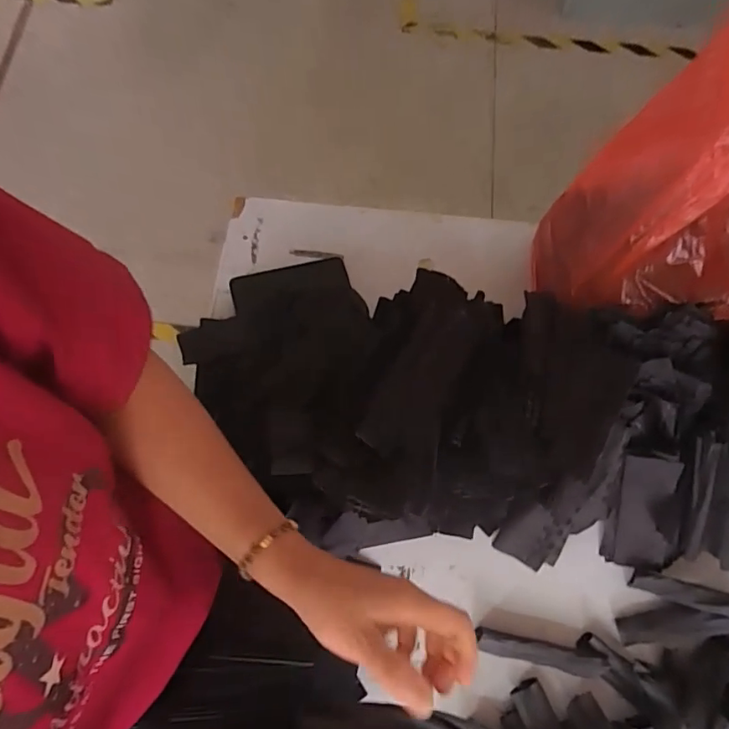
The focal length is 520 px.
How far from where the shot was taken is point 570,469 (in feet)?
1.780

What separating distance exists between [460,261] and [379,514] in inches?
15.13

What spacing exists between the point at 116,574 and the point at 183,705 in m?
0.312

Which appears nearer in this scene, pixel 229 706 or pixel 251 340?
pixel 229 706

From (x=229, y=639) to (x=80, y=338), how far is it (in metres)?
0.409

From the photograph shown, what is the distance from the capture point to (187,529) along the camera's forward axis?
0.432 m

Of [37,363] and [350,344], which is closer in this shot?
[37,363]

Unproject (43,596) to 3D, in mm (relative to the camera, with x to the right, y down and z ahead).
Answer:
(-161, 118, 257)

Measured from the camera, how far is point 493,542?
2.042 feet

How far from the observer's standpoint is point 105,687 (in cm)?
34.8

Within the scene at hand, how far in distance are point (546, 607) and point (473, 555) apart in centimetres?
10.7

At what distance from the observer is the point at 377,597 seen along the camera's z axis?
32.7 cm

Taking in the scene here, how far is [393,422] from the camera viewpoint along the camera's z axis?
51.0 centimetres

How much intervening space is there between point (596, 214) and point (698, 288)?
0.157 metres

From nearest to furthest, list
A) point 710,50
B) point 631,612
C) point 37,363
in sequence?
point 37,363
point 710,50
point 631,612

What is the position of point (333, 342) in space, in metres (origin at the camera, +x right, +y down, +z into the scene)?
(-0.036, -0.023, 0.620)

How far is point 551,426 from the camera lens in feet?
1.821

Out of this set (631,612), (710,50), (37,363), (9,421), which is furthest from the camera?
(631,612)

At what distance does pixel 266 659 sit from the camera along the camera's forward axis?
540 millimetres

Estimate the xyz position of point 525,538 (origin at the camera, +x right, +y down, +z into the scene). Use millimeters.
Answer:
(202, 218, 615)

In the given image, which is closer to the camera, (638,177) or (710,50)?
(710,50)

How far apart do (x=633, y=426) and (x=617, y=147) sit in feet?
1.064

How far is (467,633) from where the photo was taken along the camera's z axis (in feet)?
1.100
